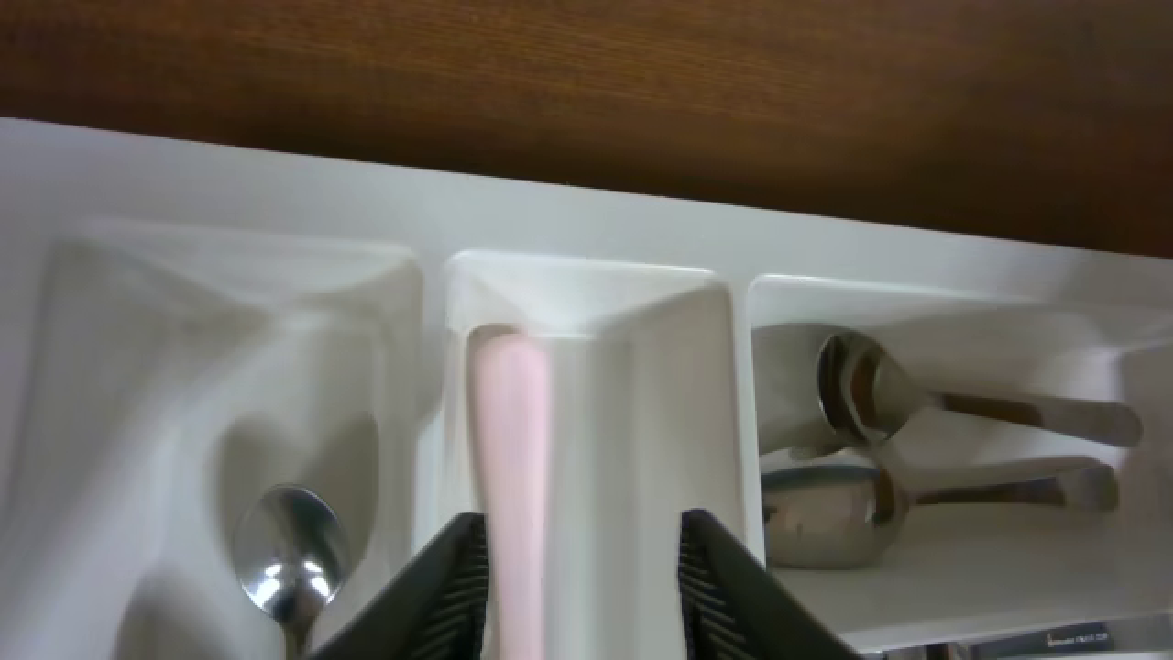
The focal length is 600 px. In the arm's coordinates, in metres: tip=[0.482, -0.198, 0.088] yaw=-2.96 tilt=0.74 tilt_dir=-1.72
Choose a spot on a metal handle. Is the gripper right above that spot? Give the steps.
Metal handle: pixel (1093, 420)
Going straight down, the gripper lands at: (498, 510)
Error right in the image ≈ 0.256 m
Error up in the image ≈ 0.033 m
Image right, in the arm's axes = (cos(yaw), sin(yaw)) = (cos(-2.96), sin(-2.96)) = (-0.984, -0.181)
Image up, in the arm's axes = (-sin(yaw), cos(yaw)) = (0.181, -0.984)
Move = error right · image right + error up · image up = 0.256 · (-0.984, -0.181) + 0.033 · (0.181, -0.984) = (-0.246, -0.079) m
New position = tip + move = (0.482, -0.198) + (-0.246, -0.079) = (0.236, -0.277) m
Length of the move = √((-0.246)² + (-0.079)²) = 0.258 m
Lined up (within 0.02 m)? 0.258 ≥ 0.02, so no
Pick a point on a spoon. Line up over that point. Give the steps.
Spoon: pixel (290, 558)
Going straight down, the gripper lands at: (498, 510)
Error right in the image ≈ -0.054 m
Error up in the image ≈ -0.010 m
Image right, in the arm's axes = (cos(yaw), sin(yaw)) = (cos(-2.96), sin(-2.96)) = (-0.984, -0.181)
Image up, in the arm's axes = (-sin(yaw), cos(yaw)) = (0.181, -0.984)
Move = error right · image right + error up · image up = -0.054 · (-0.984, -0.181) + (-0.010) · (0.181, -0.984) = (0.051, 0.020) m
New position = tip + move = (0.482, -0.198) + (0.051, 0.020) = (0.533, -0.178) m
Length of the move = √(0.051² + 0.020²) = 0.055 m
Lined up before moving (within 0.02 m)? 0.055 ≥ 0.02, so no
